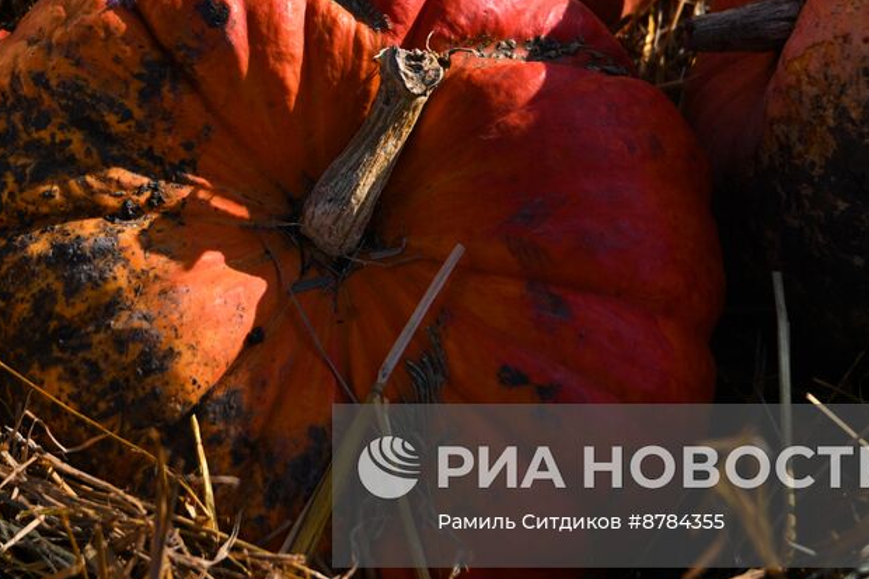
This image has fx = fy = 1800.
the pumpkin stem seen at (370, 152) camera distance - 65.9 cm.
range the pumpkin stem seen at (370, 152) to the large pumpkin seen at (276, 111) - 5.7 cm.
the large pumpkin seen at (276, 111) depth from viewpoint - 70.1 cm.
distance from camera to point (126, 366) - 65.7 cm.
